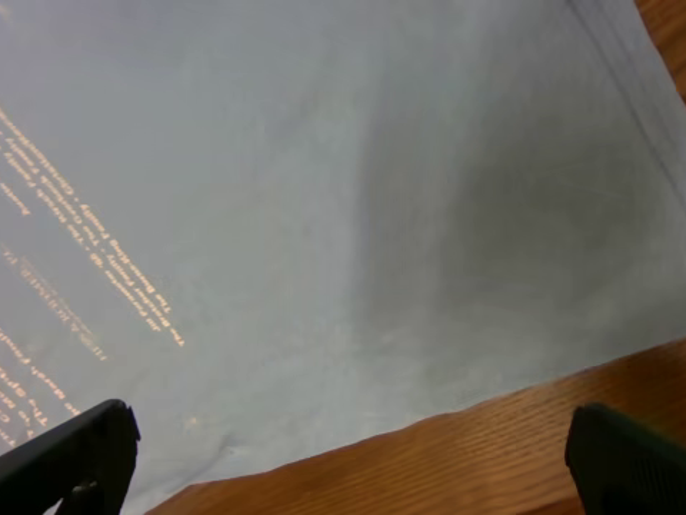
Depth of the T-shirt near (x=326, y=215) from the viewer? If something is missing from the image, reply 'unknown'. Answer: Approx. 21.2 centimetres.
